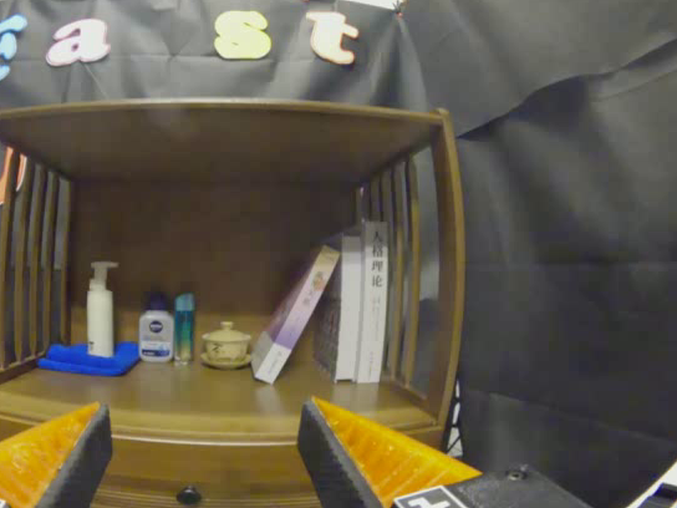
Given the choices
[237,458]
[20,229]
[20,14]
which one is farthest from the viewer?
[20,14]

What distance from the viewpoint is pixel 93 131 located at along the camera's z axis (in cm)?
35.2

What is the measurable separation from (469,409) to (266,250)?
0.694m

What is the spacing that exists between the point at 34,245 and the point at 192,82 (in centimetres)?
79.0

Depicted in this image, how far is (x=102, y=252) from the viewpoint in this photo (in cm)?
57.3

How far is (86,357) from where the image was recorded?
446mm

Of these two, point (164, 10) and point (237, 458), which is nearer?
point (237, 458)

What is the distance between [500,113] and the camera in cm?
86.8

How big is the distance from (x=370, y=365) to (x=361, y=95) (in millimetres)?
910

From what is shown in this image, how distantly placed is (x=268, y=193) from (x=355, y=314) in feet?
0.910

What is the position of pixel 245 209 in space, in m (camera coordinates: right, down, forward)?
(-0.151, -0.084, 0.643)

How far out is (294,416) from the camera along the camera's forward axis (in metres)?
0.397

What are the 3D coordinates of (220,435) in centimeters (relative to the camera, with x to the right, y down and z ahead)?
(-9.7, 19.6, 32.9)

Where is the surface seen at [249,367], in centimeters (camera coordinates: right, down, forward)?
(-12.9, 20.3, 58.8)

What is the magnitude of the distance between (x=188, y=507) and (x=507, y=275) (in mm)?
806

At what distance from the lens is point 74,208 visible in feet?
1.836

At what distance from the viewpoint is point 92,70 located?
89.5 centimetres

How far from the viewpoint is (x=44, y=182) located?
17.48 inches

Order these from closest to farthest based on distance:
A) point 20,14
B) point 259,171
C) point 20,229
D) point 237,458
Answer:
point 237,458 → point 20,229 → point 259,171 → point 20,14

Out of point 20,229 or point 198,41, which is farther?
point 198,41

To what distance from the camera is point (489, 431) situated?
821 millimetres

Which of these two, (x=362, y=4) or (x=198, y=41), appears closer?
(x=198, y=41)

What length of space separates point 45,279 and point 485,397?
3.130 feet
